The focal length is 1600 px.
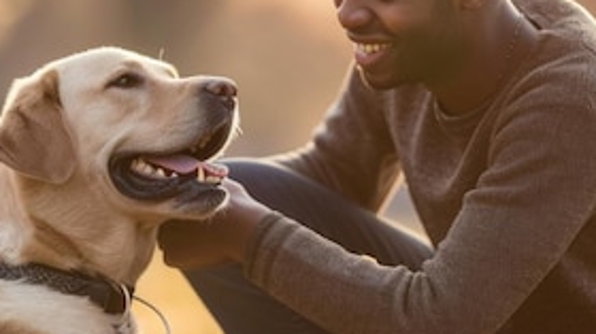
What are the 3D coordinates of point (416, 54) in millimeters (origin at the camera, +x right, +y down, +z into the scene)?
(306, -293, 4155)

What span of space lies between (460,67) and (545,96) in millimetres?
316

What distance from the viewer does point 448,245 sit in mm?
3970

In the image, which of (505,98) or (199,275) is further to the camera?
(199,275)

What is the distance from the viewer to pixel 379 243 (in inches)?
198

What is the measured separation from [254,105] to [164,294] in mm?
35920

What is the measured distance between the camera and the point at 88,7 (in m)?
42.4

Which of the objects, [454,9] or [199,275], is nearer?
[454,9]

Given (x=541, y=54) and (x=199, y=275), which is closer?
(x=541, y=54)

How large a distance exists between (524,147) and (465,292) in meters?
0.39

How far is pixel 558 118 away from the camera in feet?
12.9

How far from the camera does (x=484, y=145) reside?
4.26 m

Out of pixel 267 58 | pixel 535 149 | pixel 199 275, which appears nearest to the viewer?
pixel 535 149

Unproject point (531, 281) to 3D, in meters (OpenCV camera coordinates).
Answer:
(0.57, 0.28, 3.93)

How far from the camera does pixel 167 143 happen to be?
14.6 feet

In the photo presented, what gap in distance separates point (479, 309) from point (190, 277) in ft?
4.53

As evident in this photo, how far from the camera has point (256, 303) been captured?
4.83 meters

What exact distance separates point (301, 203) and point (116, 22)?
26.8 meters

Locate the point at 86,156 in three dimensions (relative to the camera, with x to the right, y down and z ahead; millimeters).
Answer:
(-586, -29, 4409)

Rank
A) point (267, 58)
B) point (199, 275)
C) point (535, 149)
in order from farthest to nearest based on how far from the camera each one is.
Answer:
point (267, 58), point (199, 275), point (535, 149)

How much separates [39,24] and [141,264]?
143ft

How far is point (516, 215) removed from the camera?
3903 millimetres

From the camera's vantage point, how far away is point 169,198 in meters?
4.29
